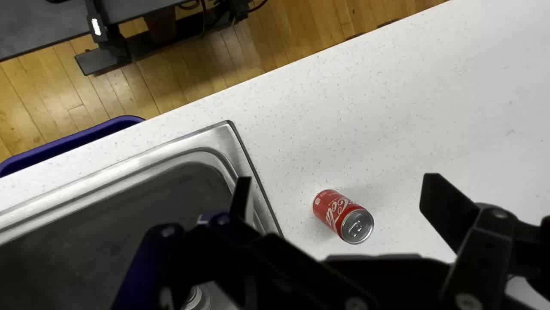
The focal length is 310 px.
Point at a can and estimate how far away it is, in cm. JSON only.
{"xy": [348, 218], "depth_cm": 44.8}
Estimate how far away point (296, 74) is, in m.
0.497
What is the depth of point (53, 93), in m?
1.158
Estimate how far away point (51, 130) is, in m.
1.177
